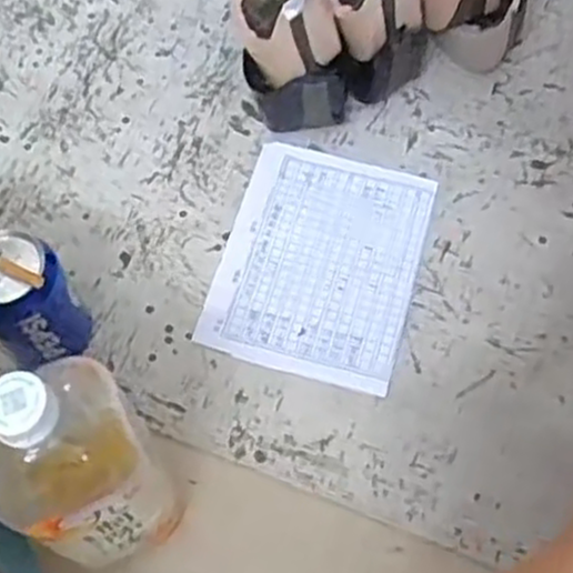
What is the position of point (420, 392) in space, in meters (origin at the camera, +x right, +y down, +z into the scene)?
(0.096, 0.076, 0.601)

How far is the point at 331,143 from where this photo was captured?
0.696m

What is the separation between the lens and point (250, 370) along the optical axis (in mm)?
611

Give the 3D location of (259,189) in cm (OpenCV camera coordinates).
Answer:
(-2.3, -8.1, 67.5)

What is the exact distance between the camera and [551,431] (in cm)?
58.7

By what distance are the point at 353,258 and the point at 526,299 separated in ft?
0.443

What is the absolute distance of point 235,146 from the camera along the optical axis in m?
0.698

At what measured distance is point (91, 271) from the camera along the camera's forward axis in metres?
0.653

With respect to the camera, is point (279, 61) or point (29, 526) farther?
point (279, 61)

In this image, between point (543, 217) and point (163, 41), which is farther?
point (163, 41)

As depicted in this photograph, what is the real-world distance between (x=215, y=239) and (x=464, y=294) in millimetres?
200

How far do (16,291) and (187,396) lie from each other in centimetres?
15.3

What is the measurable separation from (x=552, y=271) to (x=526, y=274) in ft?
0.067

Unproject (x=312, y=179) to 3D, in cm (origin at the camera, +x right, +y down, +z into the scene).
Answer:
(2.1, -8.9, 67.7)

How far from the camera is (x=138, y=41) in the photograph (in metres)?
0.753

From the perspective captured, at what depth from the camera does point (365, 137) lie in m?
0.698

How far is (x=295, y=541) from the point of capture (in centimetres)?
56.7

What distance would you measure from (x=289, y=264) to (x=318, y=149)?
0.359ft

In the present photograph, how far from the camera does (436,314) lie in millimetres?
628

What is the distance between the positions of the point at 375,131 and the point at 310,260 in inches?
5.33

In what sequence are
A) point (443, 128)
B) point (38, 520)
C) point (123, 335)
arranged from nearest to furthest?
point (38, 520) < point (123, 335) < point (443, 128)

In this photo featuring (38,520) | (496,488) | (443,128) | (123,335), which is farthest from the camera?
(443,128)

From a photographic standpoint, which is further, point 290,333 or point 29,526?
point 290,333
